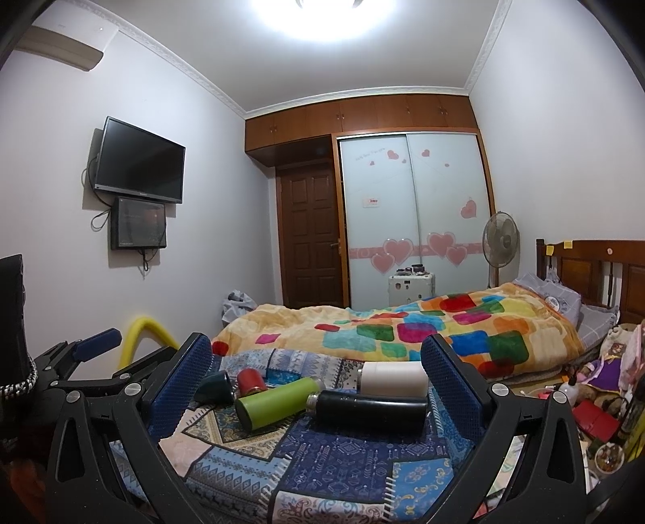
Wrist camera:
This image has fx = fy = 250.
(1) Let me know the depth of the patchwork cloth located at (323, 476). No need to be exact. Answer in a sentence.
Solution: I'd say 25 centimetres.
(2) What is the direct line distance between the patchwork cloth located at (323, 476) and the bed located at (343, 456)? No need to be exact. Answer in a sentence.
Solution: I'd say 5 centimetres.
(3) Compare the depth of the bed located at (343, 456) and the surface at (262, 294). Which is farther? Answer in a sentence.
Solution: The surface at (262, 294) is the more distant one.
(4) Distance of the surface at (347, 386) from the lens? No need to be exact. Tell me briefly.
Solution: Maybe 69 centimetres.
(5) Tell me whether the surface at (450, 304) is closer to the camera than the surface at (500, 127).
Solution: yes
